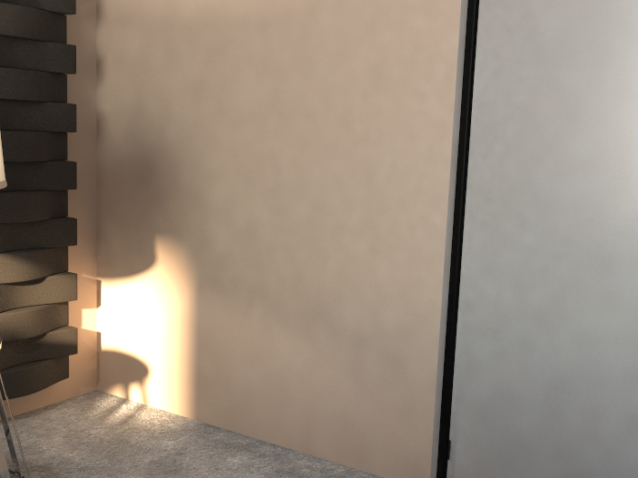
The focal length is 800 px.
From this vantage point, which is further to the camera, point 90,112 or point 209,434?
point 90,112

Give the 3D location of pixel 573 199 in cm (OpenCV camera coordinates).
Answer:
(69, -11, 210)

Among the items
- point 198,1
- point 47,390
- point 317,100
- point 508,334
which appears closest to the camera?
point 508,334

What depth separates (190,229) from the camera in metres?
2.87

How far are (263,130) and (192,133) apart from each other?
12.2 inches

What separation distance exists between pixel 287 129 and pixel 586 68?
3.18 ft

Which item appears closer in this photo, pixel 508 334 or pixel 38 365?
pixel 508 334

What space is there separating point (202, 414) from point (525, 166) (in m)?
1.49

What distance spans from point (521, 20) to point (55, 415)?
209cm

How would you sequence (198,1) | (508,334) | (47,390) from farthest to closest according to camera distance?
1. (47,390)
2. (198,1)
3. (508,334)

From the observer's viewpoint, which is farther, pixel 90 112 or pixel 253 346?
pixel 90 112

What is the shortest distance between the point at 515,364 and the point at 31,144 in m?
1.73

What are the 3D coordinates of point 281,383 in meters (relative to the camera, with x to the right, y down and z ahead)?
(-0.12, 0.48, 2.69)

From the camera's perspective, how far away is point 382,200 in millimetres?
2392

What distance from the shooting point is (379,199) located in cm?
240

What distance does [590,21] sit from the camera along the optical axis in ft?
6.65

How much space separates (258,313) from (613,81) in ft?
4.51

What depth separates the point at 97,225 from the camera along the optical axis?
10.3 ft

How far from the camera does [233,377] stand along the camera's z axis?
2.82m

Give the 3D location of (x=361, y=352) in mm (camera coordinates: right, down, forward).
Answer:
(133, 354, 2489)

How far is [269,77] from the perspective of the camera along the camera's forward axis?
2599 millimetres

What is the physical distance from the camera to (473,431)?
92.1 inches

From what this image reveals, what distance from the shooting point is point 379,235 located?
7.90ft
